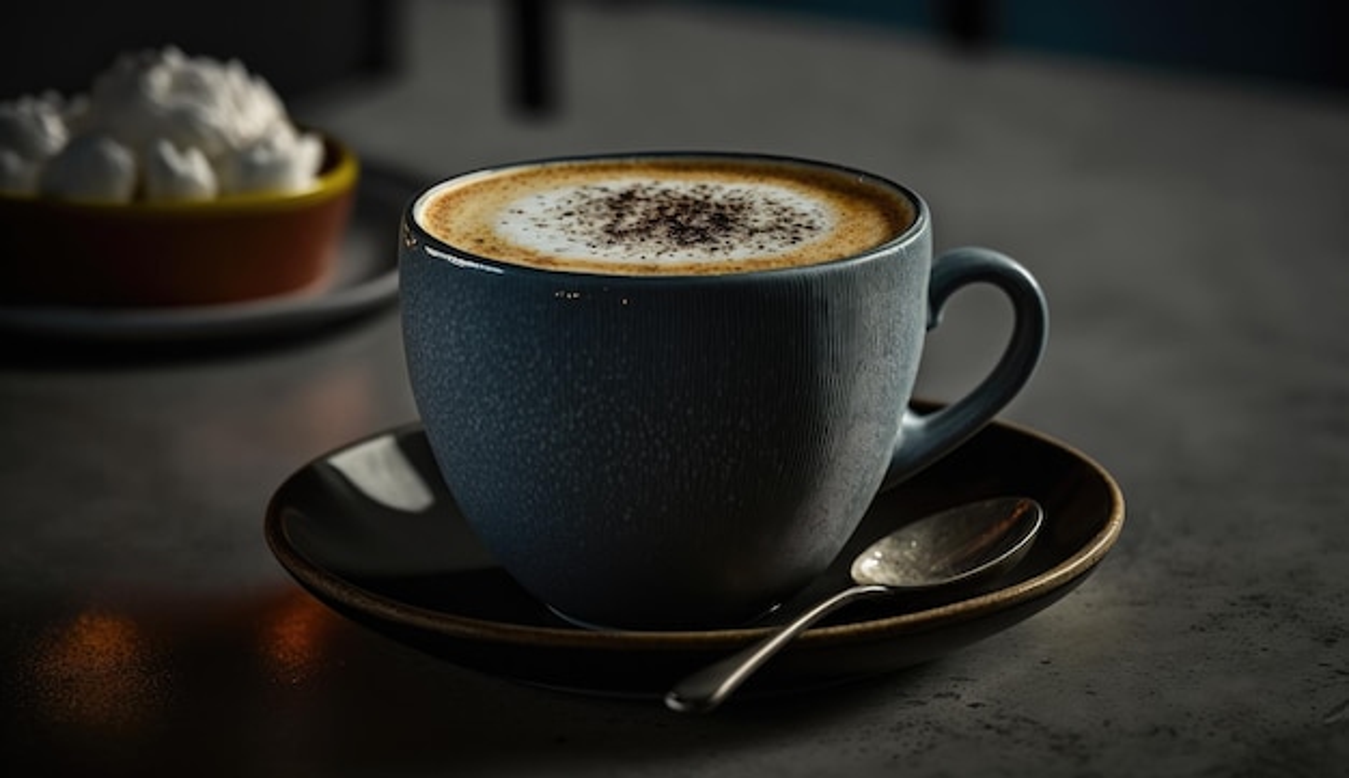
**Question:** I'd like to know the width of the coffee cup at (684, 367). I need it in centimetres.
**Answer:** around 8.3 cm

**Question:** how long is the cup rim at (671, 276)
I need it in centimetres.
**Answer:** around 9.1 cm

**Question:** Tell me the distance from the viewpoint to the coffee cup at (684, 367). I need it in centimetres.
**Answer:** around 51.7 cm

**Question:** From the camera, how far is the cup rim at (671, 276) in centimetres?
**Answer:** around 51.3 cm

